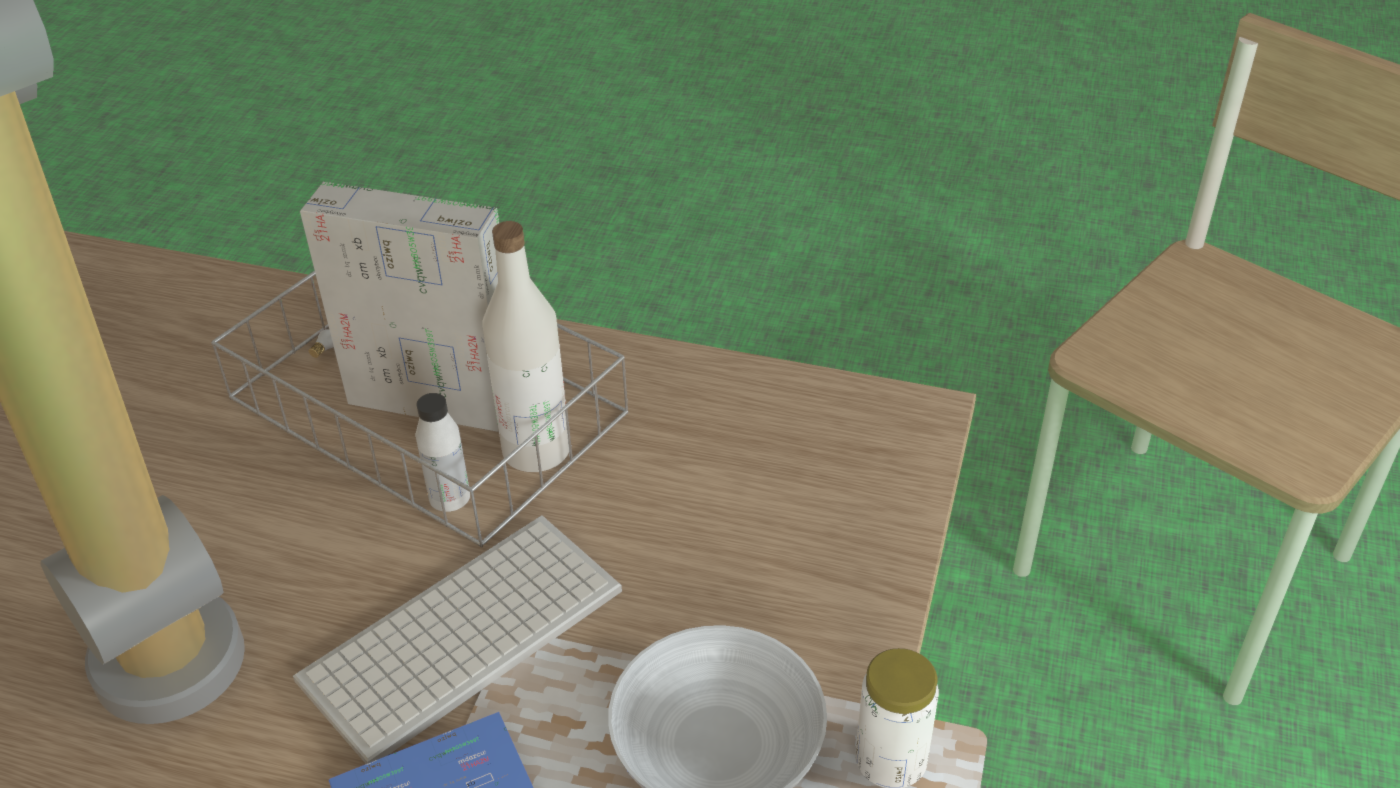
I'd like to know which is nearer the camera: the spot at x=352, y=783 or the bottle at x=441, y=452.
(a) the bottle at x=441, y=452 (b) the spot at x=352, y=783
(b)
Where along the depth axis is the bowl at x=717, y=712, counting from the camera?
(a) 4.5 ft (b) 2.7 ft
(a)
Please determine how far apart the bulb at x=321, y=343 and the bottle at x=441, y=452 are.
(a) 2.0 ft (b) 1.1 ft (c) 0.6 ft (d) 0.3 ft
(b)
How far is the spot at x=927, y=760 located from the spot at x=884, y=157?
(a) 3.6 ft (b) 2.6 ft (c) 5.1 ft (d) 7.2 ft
(d)
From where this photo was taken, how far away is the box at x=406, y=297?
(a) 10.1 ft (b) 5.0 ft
(b)
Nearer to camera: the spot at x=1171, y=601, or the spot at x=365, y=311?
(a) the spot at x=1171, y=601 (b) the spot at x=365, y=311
(b)
